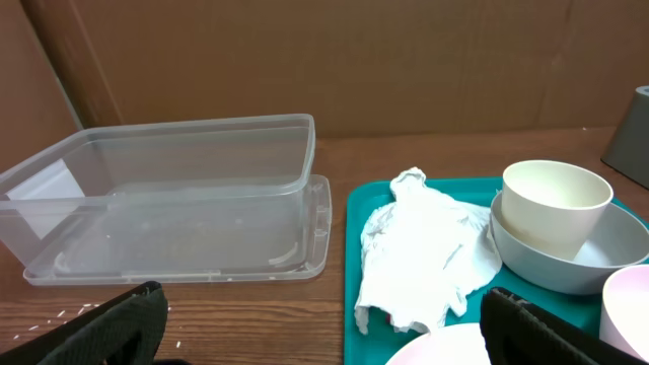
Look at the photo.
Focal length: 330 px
Q1. how far away is the small bowl seen at (614, 249) from the camera in this shot
Tell me briefly.
A1. 29.6 centimetres.

Q2. Does the napkin seen at (431, 258) lie left or right of the jaws? Tell me briefly.
A2. Should be right.

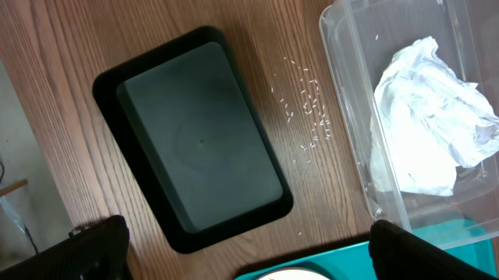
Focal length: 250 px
Q3. how far away is the black tray seen at (172, 98) from the camera in this shot
Tell me briefly.
A3. 36.4 centimetres.

Q4. Does the black tray seen at (172, 98) lie left or right of the jaws? Tell me briefly.
A4. Should be left.

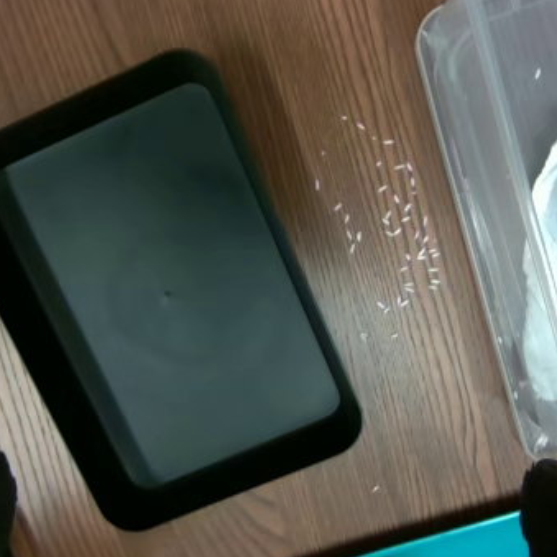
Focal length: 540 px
Q5. how far away is the black tray seen at (107, 202) from the camera in this shot
Tell me briefly.
A5. 36.4 centimetres.

Q6. Does the black tray seen at (107, 202) lie left or right of the jaws? Tell me briefly.
A6. Should be left.

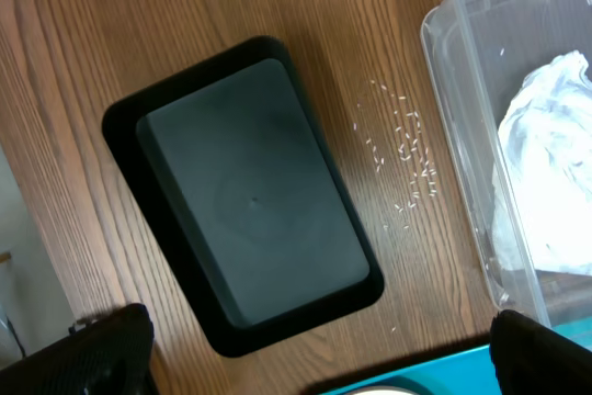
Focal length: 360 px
Q7. how far away is the black tray seen at (214, 137) from the camera in this shot
Tell me briefly.
A7. 36.2 centimetres.

Q8. Does the black tray seen at (214, 137) lie left or right of the jaws? Tell me briefly.
A8. Should be left.

